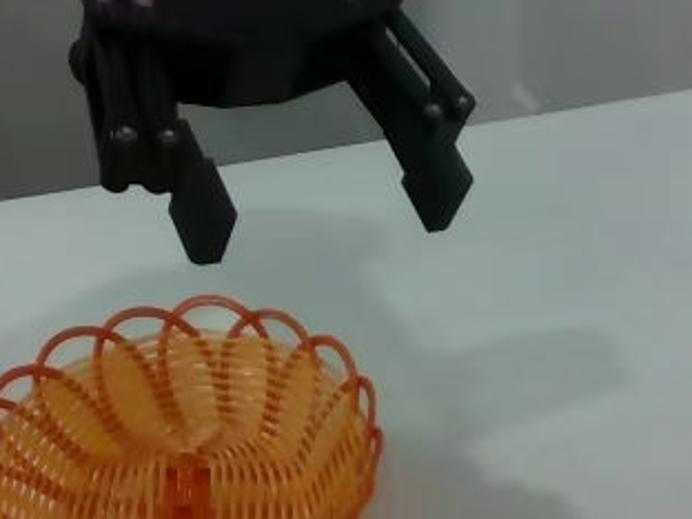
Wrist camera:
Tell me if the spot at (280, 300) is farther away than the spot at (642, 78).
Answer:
nope
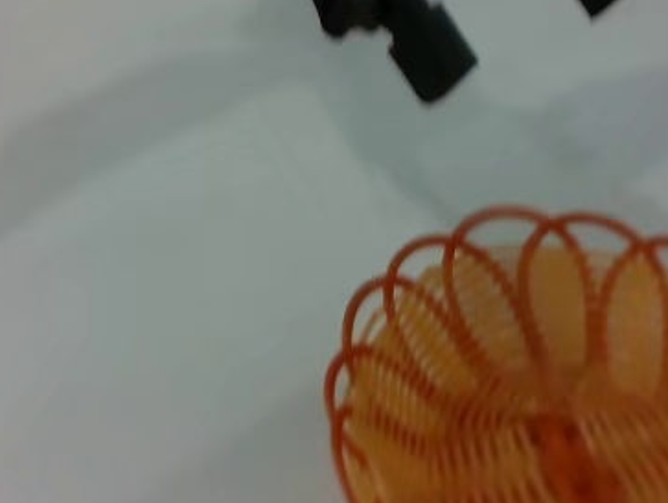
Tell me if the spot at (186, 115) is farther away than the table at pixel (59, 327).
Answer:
yep
